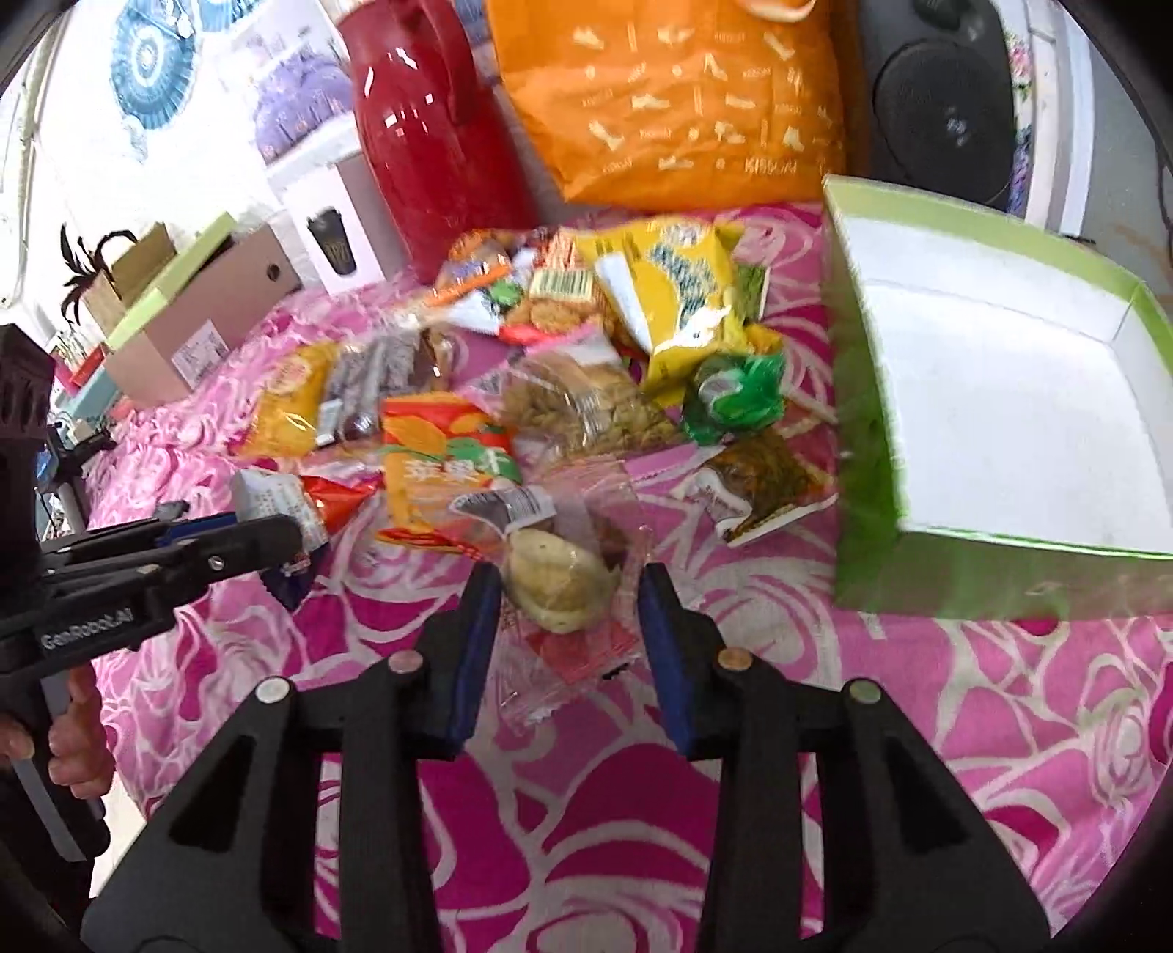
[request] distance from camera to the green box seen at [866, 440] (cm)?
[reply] 12.3
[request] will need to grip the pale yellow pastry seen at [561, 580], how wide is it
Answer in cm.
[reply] 2.9
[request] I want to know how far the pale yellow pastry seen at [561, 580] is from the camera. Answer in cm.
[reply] 10.6
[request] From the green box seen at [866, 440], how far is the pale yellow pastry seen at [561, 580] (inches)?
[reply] 4.2
